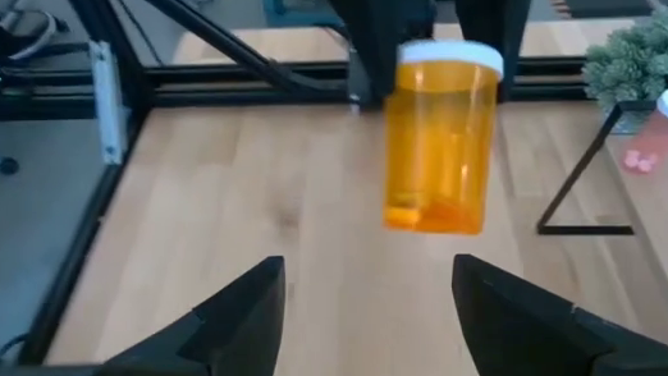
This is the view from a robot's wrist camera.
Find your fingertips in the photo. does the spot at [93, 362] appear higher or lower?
Lower.
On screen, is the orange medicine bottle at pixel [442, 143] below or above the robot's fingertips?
Above.
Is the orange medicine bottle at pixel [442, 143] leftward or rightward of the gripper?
Right.
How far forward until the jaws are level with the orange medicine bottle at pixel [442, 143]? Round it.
0.05 m.
